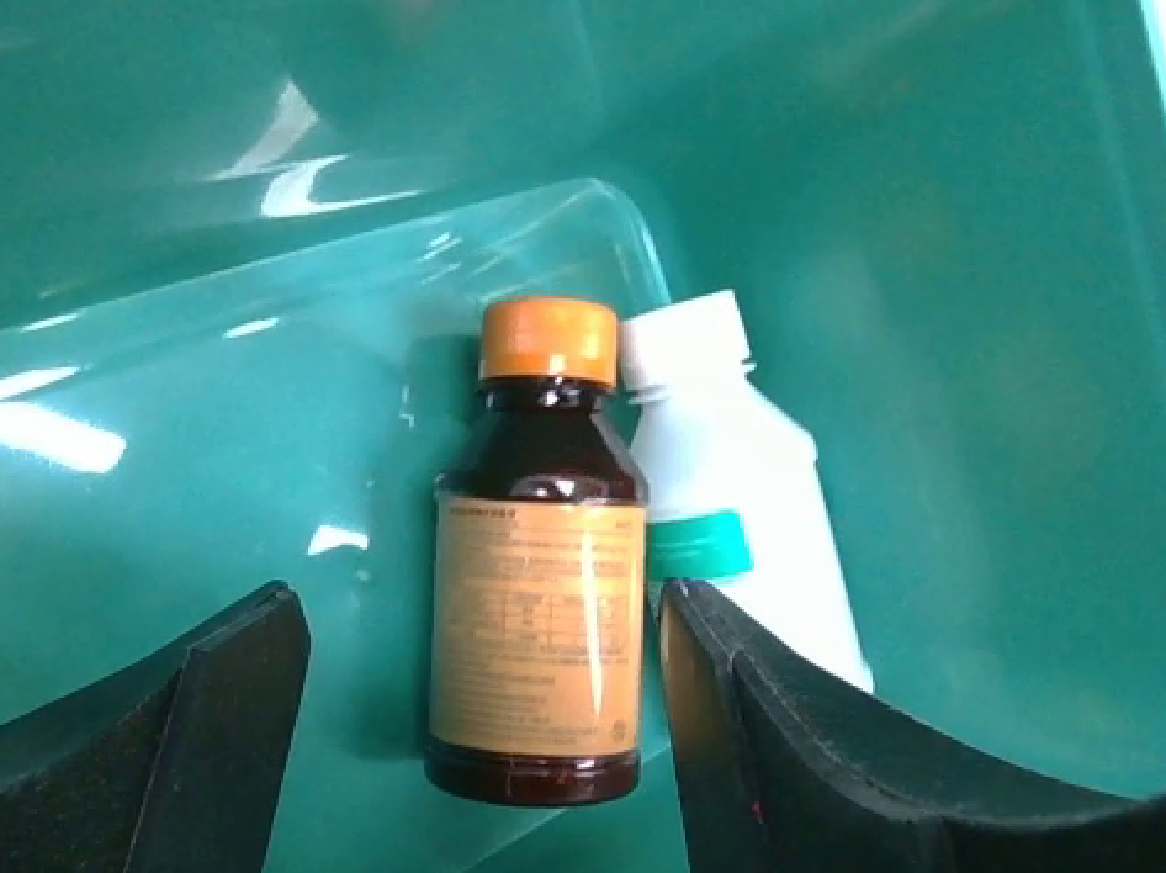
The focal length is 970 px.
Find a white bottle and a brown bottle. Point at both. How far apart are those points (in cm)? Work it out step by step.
White bottle: pixel (740, 519), depth: about 20.3 cm
Brown bottle: pixel (536, 659), depth: about 18.2 cm
Difference across the image: about 5.0 cm
Depth difference = 20.3 - 18.2 = 2.1 cm
Distance = sqrt(difference across the image^2 + depth difference^2) = sqrt(5.0^2 + 2.1^2) = 5.4 cm
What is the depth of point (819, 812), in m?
0.074
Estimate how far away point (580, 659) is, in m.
0.183
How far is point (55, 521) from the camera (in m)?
0.182
